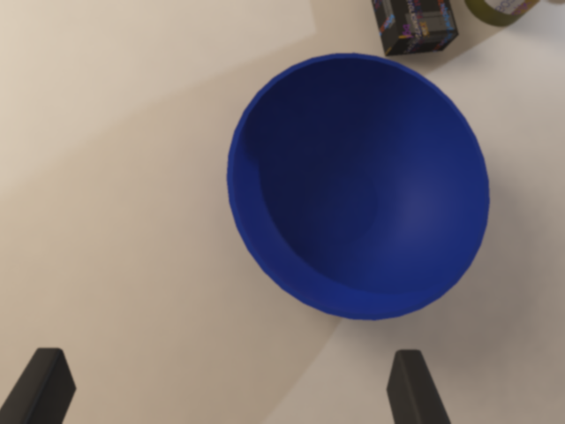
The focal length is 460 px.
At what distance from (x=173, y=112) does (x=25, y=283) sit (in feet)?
0.42

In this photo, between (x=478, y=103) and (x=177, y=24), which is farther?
(x=478, y=103)

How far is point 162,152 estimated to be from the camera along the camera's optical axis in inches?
10.81

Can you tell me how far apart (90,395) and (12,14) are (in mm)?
228

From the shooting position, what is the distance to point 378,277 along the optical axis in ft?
0.87

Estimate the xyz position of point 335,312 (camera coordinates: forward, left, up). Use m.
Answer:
(0.220, -0.026, -0.048)

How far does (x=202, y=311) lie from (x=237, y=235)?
0.160ft

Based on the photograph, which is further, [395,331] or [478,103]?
[478,103]

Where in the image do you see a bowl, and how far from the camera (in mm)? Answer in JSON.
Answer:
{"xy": [357, 186], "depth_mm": 289}

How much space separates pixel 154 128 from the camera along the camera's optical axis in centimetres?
27.6

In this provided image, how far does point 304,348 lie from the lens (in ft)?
0.88

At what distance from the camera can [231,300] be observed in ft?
0.87

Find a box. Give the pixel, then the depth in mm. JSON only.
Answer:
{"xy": [414, 26], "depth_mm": 298}

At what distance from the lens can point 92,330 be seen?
24.9 centimetres

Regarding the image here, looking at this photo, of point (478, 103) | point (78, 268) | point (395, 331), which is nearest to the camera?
point (78, 268)

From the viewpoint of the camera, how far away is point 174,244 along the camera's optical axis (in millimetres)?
266

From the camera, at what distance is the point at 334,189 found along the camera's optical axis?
0.939 ft

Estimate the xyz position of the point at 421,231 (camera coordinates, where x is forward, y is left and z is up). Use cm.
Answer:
(27.5, -8.3, -1.2)

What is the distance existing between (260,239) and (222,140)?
73mm
